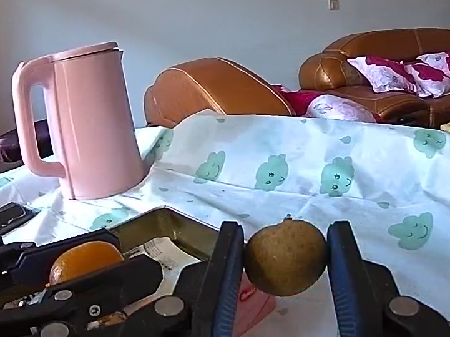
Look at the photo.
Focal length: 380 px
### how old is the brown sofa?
can't tell from the photo

### In this image, is the small brown round fruit at <287, 257> narrower than 4 centimeters?
yes

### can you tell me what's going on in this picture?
a black gripper is holding a round brown fruit over a table with a patterned cloth, with a pink kettle nearby and brown sofas in the background.

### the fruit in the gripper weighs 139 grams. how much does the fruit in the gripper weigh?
139 grams

### For the pink kettle at <84, 123> and the small brown round fruit at <287, 257>, which is farther from the camera?
the pink kettle

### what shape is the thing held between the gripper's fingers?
round, like a ball

